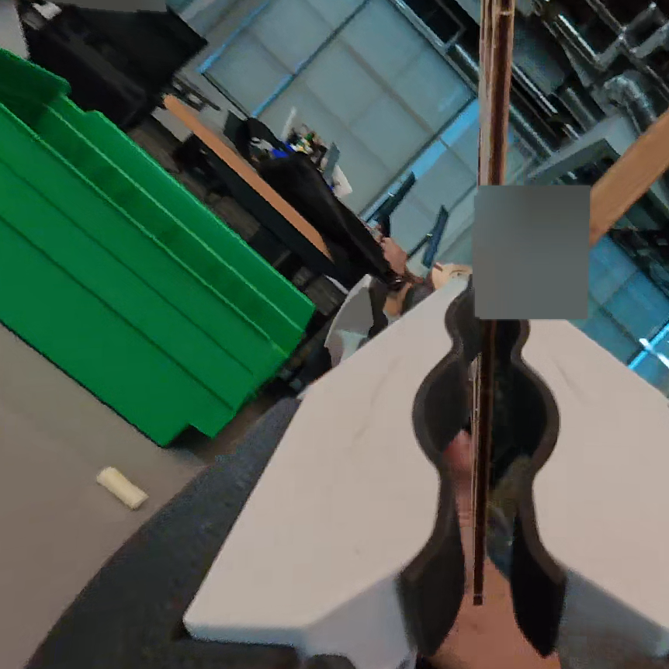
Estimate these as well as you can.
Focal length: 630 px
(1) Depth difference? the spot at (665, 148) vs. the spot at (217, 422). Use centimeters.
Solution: 215.5 cm.
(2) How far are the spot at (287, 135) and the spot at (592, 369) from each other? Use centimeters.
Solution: 266.2 cm.
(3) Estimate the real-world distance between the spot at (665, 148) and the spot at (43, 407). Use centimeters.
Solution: 289.7 cm.
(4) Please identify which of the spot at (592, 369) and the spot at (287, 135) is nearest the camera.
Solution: The spot at (592, 369).
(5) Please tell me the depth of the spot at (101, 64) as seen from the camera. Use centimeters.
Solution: 315.6 cm.
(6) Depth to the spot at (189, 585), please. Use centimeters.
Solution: 7.4 cm.
